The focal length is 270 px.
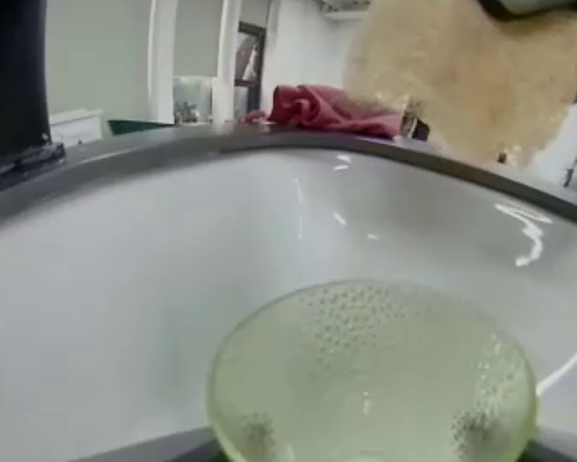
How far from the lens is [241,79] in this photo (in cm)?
410.5

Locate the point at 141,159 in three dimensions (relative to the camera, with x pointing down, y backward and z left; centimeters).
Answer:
(-3.9, -14.4, 7.8)

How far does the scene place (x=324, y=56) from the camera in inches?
181.45

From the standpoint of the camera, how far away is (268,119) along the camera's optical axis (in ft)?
0.938

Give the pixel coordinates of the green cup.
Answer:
[369,417]

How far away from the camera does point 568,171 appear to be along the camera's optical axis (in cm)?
217.3

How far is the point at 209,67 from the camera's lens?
3548mm

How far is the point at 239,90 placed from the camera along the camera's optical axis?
13.686 feet

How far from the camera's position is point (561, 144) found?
2.145m

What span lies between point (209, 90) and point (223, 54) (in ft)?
1.683

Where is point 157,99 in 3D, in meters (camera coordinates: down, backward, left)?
(-1.510, -3.064, 1.523)

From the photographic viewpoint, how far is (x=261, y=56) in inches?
161.66

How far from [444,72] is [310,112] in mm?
193
